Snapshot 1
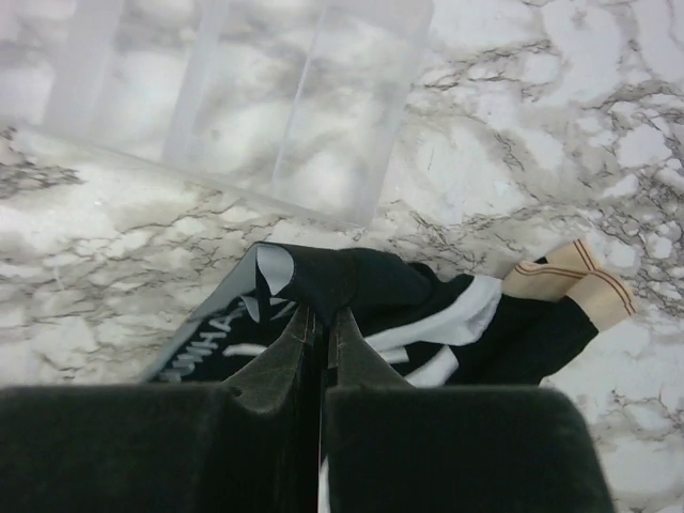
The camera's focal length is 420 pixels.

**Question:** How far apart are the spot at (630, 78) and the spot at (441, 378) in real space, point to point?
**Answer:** 13 inches.

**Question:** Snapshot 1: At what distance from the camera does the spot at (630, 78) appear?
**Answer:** 15 inches.

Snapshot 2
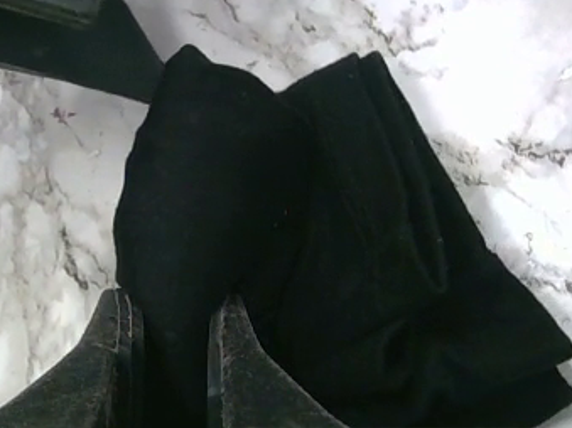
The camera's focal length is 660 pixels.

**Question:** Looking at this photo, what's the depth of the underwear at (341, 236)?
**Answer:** 6 inches.

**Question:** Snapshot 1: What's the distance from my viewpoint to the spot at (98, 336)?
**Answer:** 12 inches.

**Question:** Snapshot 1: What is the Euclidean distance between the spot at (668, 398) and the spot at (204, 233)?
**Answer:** 18 inches.

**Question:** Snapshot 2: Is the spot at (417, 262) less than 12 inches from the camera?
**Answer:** Yep.

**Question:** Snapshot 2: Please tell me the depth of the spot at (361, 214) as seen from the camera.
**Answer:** 6 inches.

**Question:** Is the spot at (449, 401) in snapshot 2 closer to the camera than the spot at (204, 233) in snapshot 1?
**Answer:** Yep.

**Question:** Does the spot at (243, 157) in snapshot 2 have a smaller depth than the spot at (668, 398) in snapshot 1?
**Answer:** Yep.

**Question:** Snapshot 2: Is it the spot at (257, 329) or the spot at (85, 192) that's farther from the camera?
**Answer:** The spot at (85, 192).

